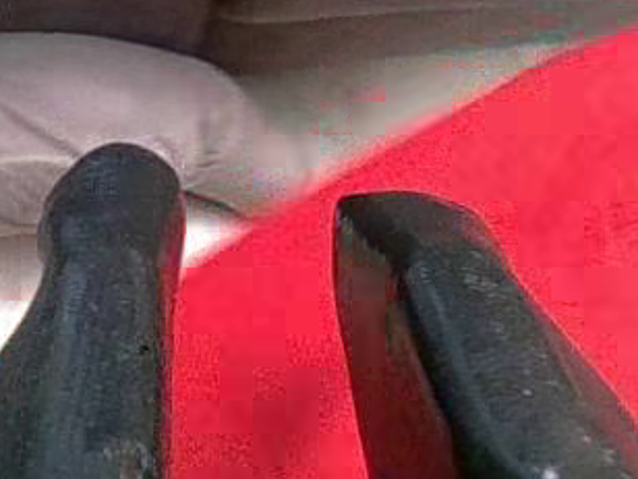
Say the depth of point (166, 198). 9.0 cm
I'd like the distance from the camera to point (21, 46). 53.4 cm
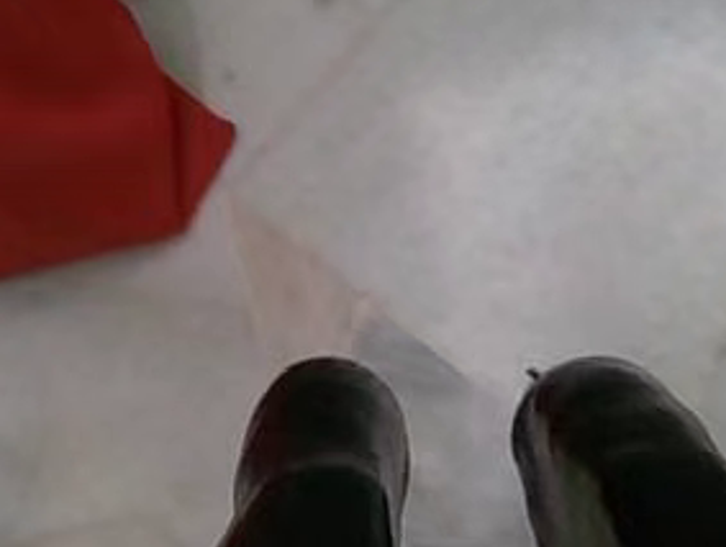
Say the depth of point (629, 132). 61.6 cm
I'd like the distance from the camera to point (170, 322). 69.4 cm
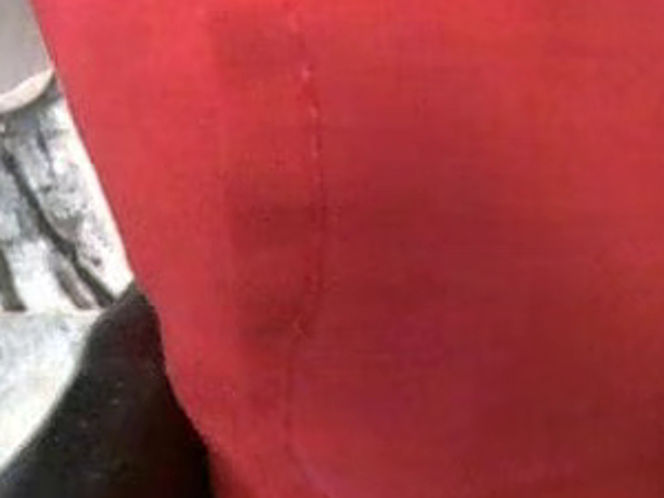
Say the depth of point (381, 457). 6.3 cm
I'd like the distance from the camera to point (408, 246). 5.8 cm
